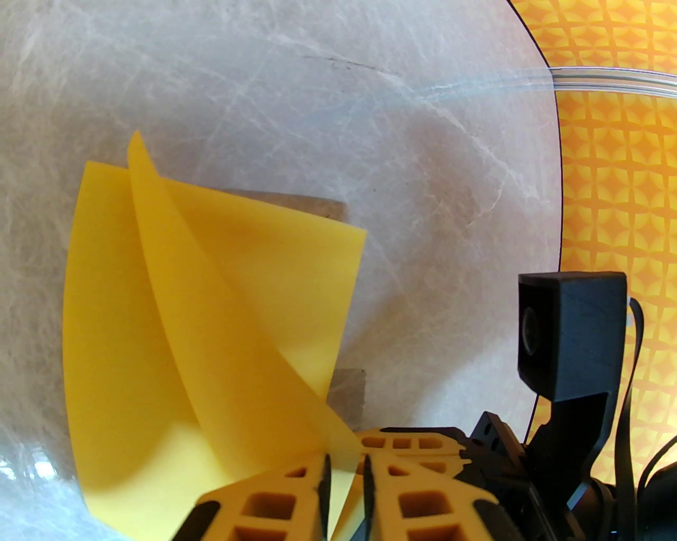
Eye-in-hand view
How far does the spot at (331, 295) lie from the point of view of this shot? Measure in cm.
12.6
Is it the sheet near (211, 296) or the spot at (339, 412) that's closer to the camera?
sheet near (211, 296)
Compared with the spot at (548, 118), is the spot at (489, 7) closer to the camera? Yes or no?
Yes.
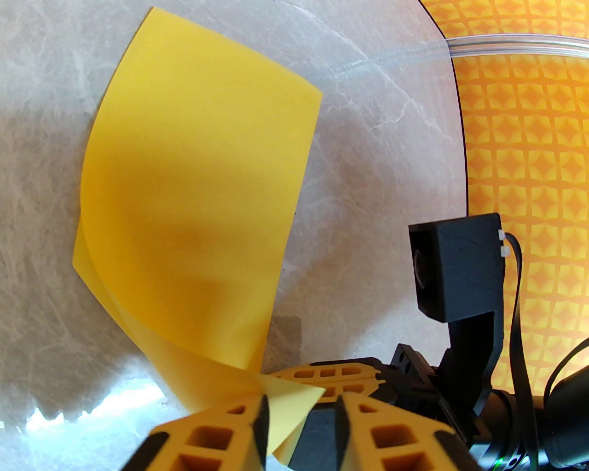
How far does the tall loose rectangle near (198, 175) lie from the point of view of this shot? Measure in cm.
11.7
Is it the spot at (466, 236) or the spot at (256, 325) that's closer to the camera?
spot at (466, 236)
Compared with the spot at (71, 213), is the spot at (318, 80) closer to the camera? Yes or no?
No.
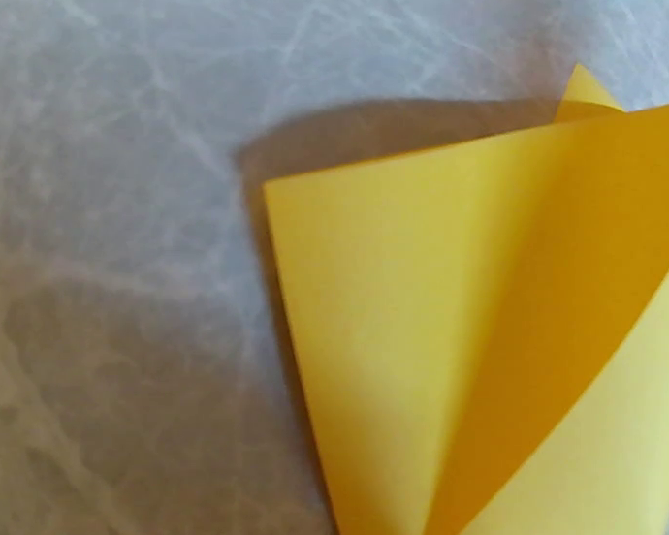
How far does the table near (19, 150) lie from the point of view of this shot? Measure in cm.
6.5
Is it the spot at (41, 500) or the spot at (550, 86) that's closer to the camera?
spot at (41, 500)
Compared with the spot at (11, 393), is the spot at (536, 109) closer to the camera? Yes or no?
No.
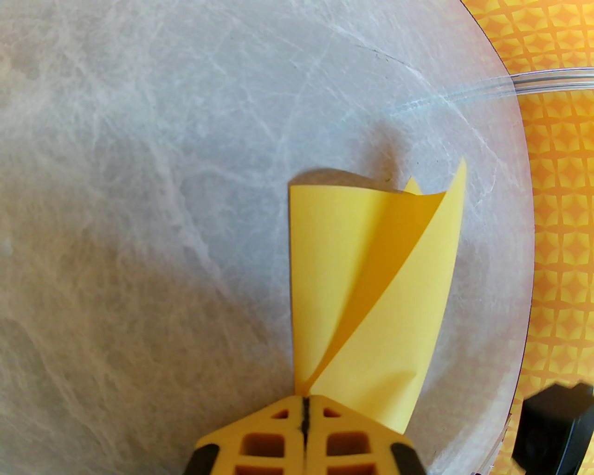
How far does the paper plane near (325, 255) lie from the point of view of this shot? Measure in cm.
9.3
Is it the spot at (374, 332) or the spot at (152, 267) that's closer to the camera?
spot at (152, 267)
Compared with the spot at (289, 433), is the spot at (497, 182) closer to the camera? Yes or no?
No.
